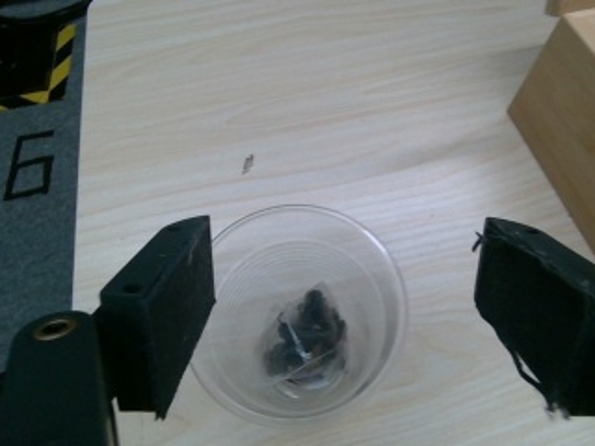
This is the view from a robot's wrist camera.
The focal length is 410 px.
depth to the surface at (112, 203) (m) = 0.260
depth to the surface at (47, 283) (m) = 0.919
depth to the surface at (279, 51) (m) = 0.316
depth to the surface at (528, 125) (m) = 0.254
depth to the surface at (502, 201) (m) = 0.242
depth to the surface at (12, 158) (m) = 1.093
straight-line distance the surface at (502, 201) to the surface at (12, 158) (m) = 1.238
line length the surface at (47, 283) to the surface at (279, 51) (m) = 0.858
